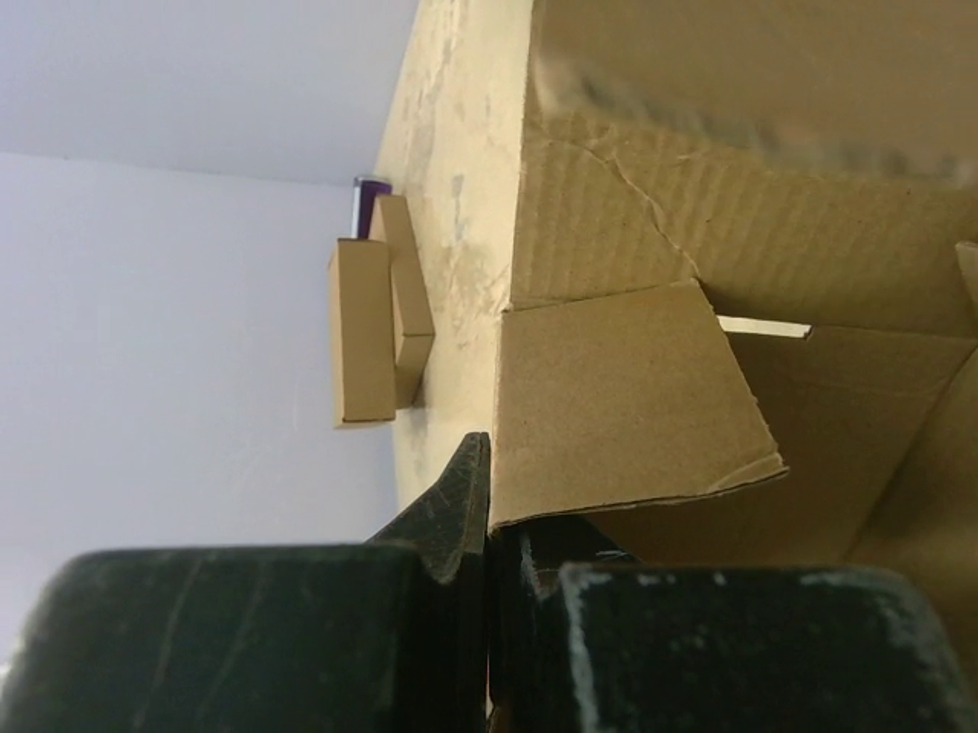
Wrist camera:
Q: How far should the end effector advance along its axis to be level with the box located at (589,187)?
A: 0.006 metres
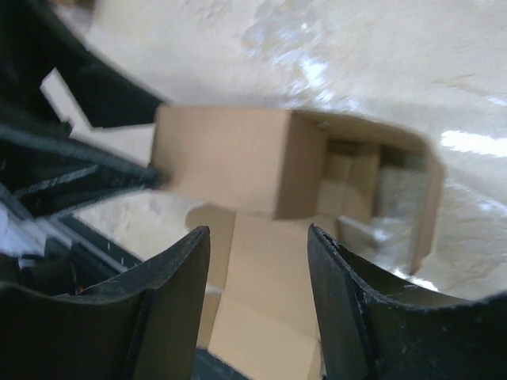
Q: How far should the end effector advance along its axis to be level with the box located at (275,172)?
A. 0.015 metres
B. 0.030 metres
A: B
